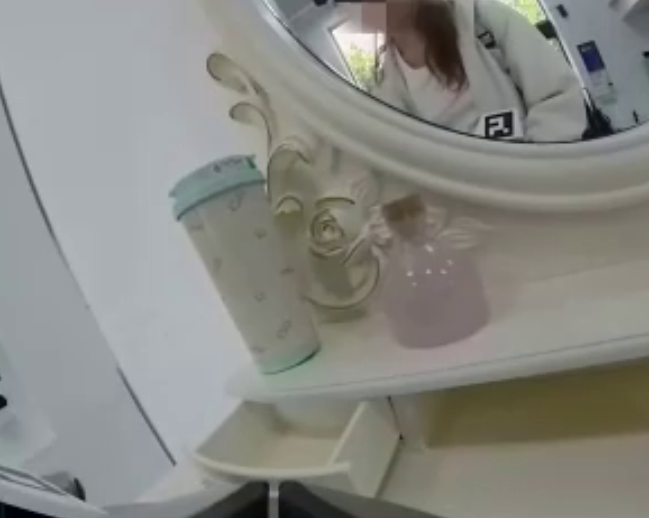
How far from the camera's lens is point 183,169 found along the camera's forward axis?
1.514 ft

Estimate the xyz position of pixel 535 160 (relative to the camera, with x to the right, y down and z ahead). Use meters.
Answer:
(0.154, -0.076, 0.235)

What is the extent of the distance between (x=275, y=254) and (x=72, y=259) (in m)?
0.76

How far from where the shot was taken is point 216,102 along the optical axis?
39.6cm

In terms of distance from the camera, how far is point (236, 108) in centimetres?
34.0

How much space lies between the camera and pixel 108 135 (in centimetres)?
52.1

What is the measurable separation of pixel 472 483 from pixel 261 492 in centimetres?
18.8

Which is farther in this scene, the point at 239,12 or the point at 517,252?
the point at 239,12

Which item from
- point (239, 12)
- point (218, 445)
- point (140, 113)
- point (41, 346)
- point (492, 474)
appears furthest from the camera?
point (41, 346)

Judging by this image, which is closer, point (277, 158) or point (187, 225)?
point (187, 225)

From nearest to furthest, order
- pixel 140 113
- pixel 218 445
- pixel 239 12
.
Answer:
pixel 218 445, pixel 239 12, pixel 140 113

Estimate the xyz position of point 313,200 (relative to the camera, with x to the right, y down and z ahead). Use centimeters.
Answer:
(-1.1, -5.8, 34.0)

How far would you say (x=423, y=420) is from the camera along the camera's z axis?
0.807 ft

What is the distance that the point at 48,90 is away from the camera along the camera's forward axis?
0.58 m

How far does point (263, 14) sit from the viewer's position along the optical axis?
0.30 metres

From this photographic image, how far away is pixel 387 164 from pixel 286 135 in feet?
0.35

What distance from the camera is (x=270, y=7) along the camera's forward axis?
12.00 inches

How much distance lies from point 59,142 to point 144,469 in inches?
34.92

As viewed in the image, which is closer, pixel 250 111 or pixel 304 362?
pixel 304 362

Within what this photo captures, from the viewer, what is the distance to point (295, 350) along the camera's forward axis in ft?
0.94

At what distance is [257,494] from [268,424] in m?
0.24

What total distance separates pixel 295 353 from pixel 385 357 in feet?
0.27

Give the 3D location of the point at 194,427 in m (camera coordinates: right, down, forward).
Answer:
(-0.304, 0.392, 0.693)
